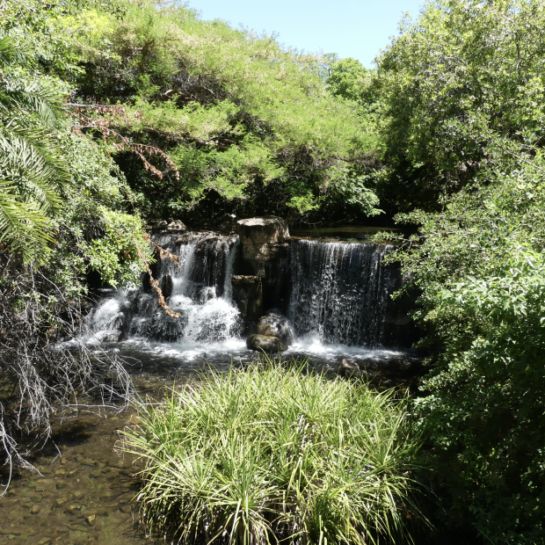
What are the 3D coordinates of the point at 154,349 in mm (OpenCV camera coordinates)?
(-2998, 1950, 10484)

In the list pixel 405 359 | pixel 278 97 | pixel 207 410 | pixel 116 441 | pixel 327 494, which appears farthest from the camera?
pixel 278 97

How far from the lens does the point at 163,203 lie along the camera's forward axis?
53.9 feet

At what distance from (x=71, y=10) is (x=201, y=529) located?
898cm

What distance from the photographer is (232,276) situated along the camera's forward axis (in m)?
12.3

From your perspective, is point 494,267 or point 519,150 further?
point 519,150

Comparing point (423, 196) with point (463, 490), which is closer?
point (463, 490)

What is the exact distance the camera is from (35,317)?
5250 mm

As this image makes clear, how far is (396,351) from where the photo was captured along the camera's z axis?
424 inches

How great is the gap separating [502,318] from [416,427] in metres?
2.16

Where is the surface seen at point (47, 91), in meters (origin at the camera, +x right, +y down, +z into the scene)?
(-2.45, -1.97, 4.51)

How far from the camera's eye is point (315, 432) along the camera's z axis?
173 inches

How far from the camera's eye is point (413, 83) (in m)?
11.7

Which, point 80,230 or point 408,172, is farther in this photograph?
point 408,172

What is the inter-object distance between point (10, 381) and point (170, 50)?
12263 millimetres

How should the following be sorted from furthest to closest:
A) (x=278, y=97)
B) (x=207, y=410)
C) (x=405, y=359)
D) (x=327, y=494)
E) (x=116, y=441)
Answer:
(x=278, y=97), (x=405, y=359), (x=116, y=441), (x=207, y=410), (x=327, y=494)

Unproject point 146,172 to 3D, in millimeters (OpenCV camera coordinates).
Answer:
(-4843, -3830, 15875)

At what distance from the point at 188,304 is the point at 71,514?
7824 millimetres

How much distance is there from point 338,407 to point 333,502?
1.15m

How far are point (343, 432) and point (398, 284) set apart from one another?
23.9 feet

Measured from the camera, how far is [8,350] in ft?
16.3

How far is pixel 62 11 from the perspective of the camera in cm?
758

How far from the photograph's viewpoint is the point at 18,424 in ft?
18.7
